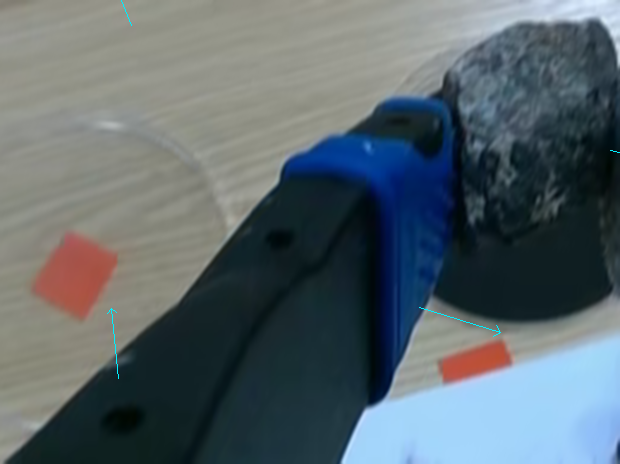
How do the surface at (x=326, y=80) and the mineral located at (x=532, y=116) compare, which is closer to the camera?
The mineral located at (x=532, y=116)
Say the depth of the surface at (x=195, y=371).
8.6 centimetres
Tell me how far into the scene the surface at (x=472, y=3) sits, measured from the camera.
28.4 centimetres
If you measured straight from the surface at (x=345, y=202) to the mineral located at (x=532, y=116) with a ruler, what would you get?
4.0 centimetres
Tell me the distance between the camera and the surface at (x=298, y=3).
29.2 centimetres
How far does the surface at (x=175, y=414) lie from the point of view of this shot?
8.2 centimetres
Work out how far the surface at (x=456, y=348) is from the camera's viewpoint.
25.7 centimetres
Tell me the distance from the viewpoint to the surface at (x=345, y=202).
11.2 centimetres
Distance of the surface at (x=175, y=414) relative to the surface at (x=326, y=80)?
21.1 centimetres
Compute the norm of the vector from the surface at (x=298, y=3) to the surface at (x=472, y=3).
5.4 centimetres
